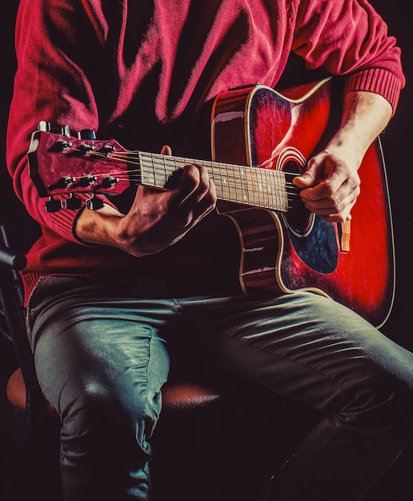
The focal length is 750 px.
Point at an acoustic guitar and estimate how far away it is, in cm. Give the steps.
Pixel: (252, 194)
Edge pixels: (41, 126), (390, 235)
Size in pixels = sqrt((390 - 41)**2 + (235 - 126)**2) = 366 px
Actual size ~ 79.8 cm
Distance = focal length * actual size / size in pixels = 750 * 79.8 / 366 = 163.5 cm
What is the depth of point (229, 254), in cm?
166.6
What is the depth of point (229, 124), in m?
1.598
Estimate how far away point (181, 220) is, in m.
1.398
